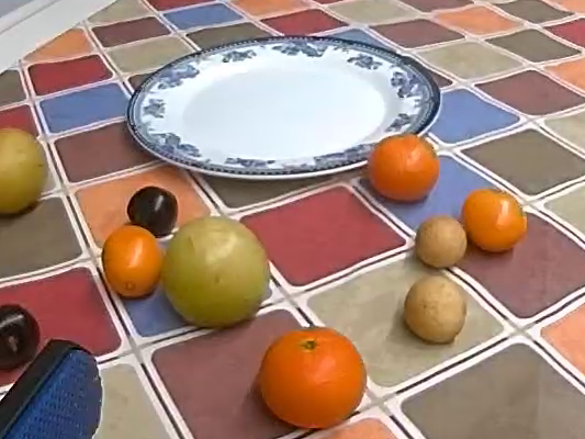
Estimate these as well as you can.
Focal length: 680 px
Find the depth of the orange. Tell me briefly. The orange is at a depth of 233 mm.
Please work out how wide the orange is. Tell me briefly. Width-wise, the orange comes in at 40 mm.
